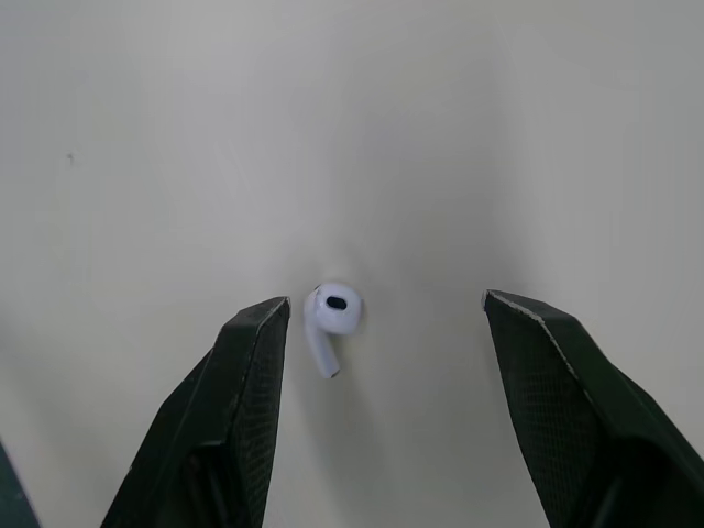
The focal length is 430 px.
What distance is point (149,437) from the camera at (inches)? 2.4
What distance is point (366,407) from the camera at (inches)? 5.1
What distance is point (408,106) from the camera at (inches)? 4.5
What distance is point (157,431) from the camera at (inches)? 2.4
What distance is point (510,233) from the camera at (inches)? 4.8
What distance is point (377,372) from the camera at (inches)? 5.0
